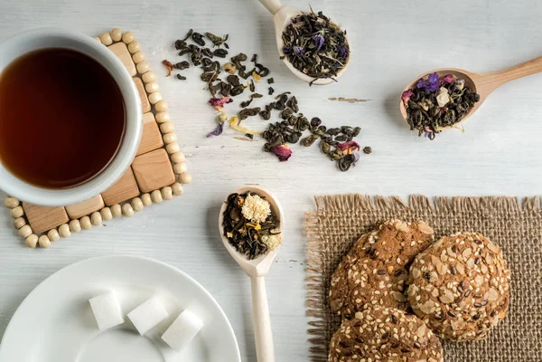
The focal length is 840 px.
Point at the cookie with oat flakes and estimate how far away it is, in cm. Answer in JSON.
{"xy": [378, 267], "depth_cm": 47.4}
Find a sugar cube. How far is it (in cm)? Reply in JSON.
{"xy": [182, 330], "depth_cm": 46.3}
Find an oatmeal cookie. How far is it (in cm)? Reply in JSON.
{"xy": [460, 286], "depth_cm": 46.4}
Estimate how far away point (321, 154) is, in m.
0.493
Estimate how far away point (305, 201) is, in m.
0.495
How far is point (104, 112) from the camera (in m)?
0.434
